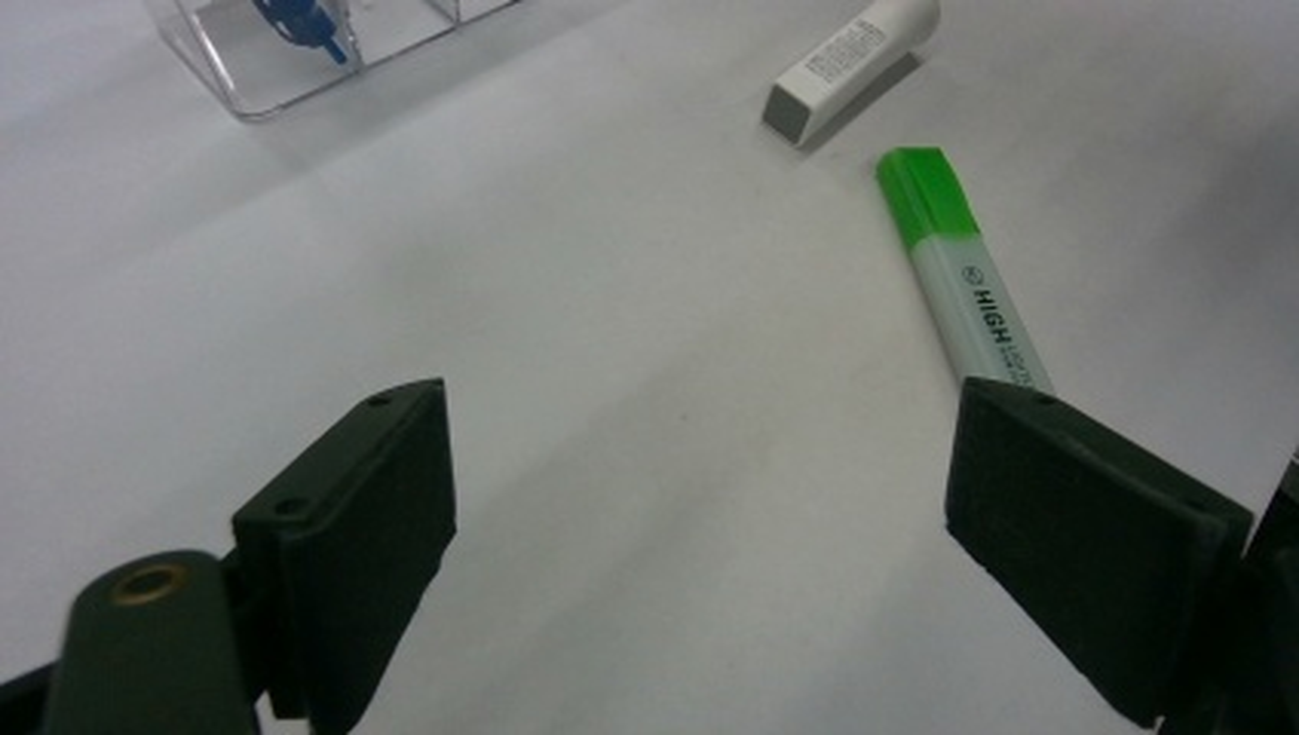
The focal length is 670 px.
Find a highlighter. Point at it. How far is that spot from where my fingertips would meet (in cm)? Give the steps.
Where the fingertips would meet: at (705, 411), depth ~ 11.4 cm
Highlighter: at (960, 277), depth ~ 21.2 cm
Forward = object depth - fingertip depth = 21.2 - 11.4 = 9.8 cm
Right of the fingertips ~ 9.0 cm
Down from the fingertips ~ -3.7 cm
Straight-line distance = sqrt(forward**2 + right**2 + down**2) = sqrt(9.8**2 + 9.0**2 + (-3.7)**2) = 13.8 cm
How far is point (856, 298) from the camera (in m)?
0.220
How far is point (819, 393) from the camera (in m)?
0.202
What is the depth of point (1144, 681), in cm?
6.9
